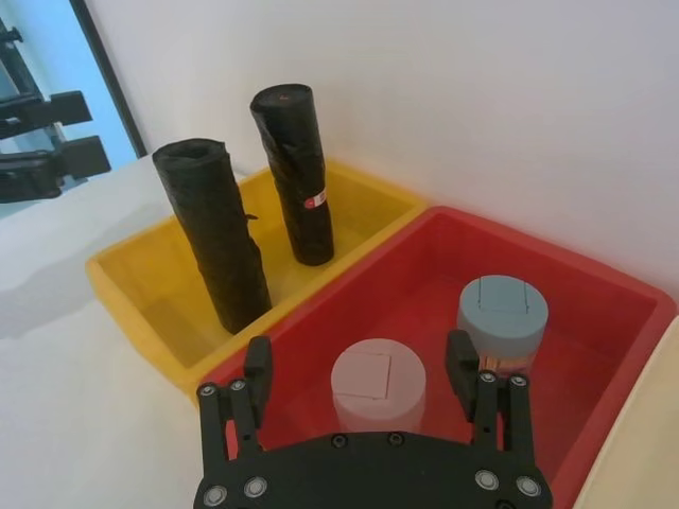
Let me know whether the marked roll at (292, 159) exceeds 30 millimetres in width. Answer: yes
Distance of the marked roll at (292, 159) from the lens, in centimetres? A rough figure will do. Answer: roughly 33 centimetres
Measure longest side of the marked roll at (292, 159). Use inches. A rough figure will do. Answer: roughly 6 inches
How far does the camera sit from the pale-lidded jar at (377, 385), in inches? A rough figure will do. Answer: roughly 8 inches
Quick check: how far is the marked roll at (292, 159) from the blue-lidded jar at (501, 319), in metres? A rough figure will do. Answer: roughly 0.20 metres
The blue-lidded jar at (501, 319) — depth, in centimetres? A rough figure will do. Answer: roughly 23 centimetres
